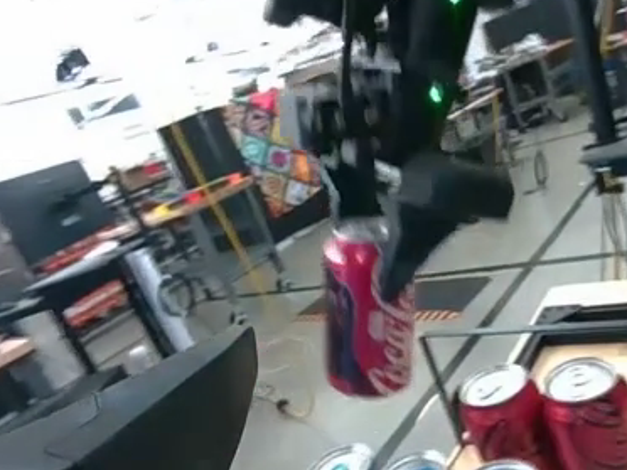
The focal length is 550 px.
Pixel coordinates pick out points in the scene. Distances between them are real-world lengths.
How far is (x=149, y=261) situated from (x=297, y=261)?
190.6cm

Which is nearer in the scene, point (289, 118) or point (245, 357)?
point (245, 357)

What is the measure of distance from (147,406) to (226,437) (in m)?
0.03

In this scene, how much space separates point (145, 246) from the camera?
3432 mm

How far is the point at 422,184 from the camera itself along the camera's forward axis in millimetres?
292

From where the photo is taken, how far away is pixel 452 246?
13.073ft

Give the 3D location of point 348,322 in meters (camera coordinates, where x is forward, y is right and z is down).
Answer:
(0.369, 0.024, 0.059)

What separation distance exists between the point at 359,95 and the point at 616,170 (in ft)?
2.91

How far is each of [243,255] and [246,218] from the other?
315 millimetres

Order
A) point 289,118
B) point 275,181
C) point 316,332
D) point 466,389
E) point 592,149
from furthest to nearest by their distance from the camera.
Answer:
point 275,181 → point 316,332 → point 592,149 → point 466,389 → point 289,118

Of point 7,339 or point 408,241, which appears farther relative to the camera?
point 7,339

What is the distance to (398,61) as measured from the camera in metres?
0.33

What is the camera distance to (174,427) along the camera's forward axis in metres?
0.08

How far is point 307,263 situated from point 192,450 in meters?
4.95

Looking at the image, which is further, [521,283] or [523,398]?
[521,283]

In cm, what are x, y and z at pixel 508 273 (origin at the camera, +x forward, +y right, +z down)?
(311.0, 115.6, 22.9)

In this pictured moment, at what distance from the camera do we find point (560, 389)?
360mm

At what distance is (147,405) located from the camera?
7.5cm

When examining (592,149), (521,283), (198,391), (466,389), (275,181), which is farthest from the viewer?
(275,181)

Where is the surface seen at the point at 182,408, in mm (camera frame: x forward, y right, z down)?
(81, -18, 25)

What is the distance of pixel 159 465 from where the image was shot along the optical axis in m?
0.08

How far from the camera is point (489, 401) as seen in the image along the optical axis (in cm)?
38.6

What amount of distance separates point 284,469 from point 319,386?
1.992 ft
